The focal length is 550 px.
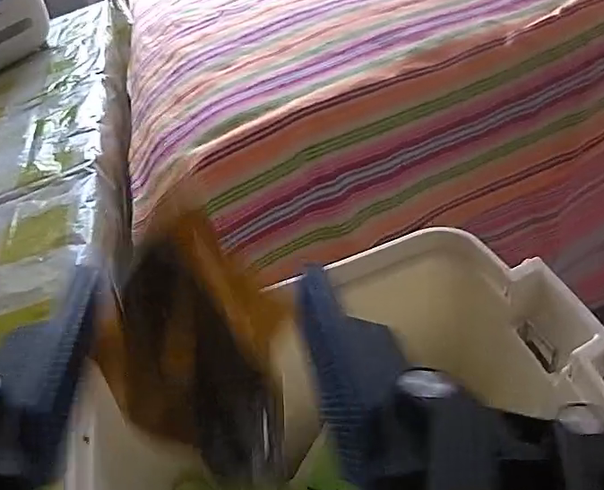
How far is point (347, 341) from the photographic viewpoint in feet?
0.32

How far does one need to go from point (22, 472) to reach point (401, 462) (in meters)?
0.05

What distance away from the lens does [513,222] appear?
510 millimetres

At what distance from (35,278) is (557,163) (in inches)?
18.23

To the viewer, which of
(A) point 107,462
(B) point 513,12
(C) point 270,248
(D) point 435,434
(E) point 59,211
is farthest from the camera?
(B) point 513,12

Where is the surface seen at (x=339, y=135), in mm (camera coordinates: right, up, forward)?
(30, 84, 424)

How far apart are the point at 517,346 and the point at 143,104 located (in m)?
0.47

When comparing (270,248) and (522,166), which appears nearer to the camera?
(270,248)

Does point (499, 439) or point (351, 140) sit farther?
point (351, 140)

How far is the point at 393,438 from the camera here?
8.0 centimetres

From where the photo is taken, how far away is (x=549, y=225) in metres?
0.53

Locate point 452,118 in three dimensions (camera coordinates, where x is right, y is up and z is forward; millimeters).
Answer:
(128, 100, 444)

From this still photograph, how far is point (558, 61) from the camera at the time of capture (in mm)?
454

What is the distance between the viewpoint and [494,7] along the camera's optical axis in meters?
0.50

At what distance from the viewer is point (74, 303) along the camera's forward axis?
0.10 metres

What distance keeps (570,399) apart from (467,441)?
6.64 inches

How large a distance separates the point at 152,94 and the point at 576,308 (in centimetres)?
49.1

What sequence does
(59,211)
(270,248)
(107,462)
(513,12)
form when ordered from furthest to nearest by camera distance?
1. (513,12)
2. (270,248)
3. (59,211)
4. (107,462)

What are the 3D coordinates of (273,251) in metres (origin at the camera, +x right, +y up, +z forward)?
(-0.022, -0.005, 0.441)

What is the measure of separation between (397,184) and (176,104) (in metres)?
0.22

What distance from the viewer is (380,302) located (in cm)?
29.0

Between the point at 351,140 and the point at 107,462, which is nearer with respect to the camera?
the point at 107,462

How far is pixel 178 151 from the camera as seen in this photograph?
1.429 ft
